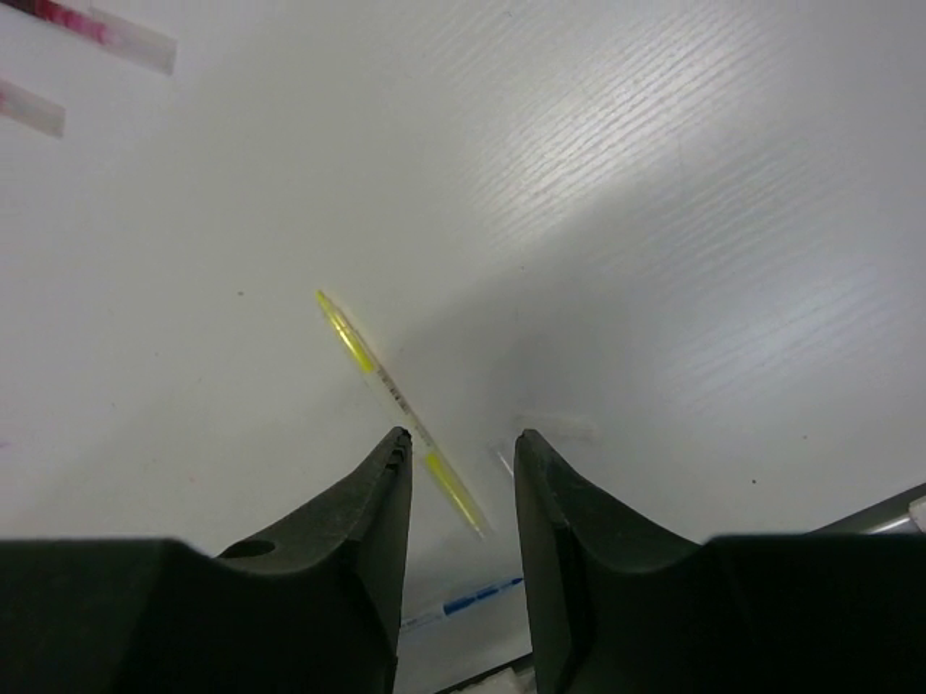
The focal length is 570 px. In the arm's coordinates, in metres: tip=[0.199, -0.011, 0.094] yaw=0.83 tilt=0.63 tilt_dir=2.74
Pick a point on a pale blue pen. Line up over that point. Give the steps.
Pale blue pen: pixel (455, 606)
Spot straight below the gripper: (523, 344)
Offset right in the picture ≈ -0.033 m
Offset up in the picture ≈ -0.141 m
Picture right, in the arm's axes = (cos(yaw), sin(yaw)) = (cos(0.83), sin(0.83)) = (0.675, 0.738)
Picture up, in the arm's axes = (-sin(yaw), cos(yaw)) = (-0.738, 0.675)
Move = offset right * picture right + offset up * picture up = -0.033 * (0.675, 0.738) + (-0.141) * (-0.738, 0.675) = (0.082, -0.120) m
Target = tip + move = (0.199, -0.011) + (0.082, -0.120) = (0.281, -0.131) m
Length of the move = sqrt(0.082^2 + (-0.120)^2) = 0.145 m
Lined up to begin with (within 0.02 m)? 0.145 >= 0.02, so no
